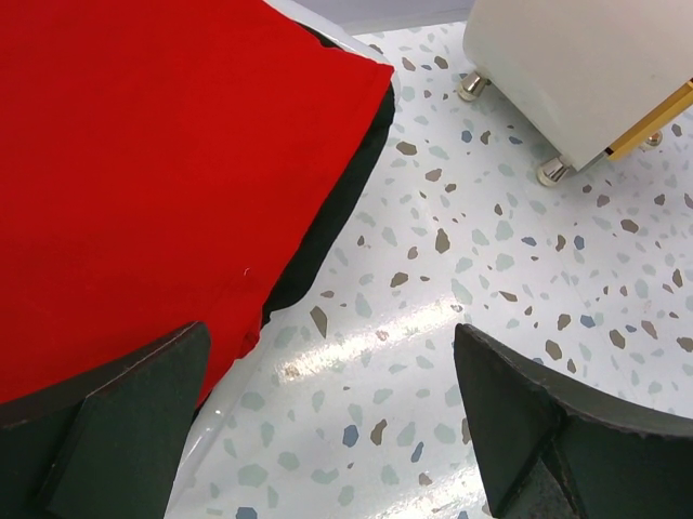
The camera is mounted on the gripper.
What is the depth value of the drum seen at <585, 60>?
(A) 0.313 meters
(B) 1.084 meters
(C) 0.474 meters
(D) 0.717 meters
(A) 0.313 meters

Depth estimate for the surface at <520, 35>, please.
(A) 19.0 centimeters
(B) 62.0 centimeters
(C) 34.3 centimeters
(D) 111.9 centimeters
(C) 34.3 centimeters

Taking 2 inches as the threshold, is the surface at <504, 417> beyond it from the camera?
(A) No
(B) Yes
(B) Yes

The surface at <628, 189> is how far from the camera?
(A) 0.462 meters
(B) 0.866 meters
(A) 0.462 meters

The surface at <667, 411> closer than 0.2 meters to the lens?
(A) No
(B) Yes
(A) No

